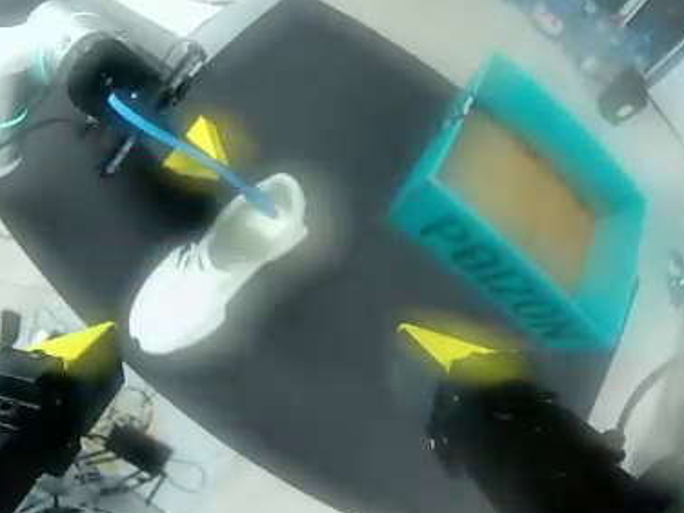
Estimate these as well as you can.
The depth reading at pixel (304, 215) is 55.4 cm.
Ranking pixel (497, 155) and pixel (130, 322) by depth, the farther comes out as pixel (497, 155).
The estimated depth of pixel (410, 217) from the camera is 53.9 cm.
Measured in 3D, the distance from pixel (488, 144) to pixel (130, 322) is 63.8 cm.
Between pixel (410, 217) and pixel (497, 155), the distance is 24.1 cm.
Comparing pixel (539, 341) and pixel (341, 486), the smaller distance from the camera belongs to pixel (341, 486).
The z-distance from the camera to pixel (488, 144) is 63.6 cm.
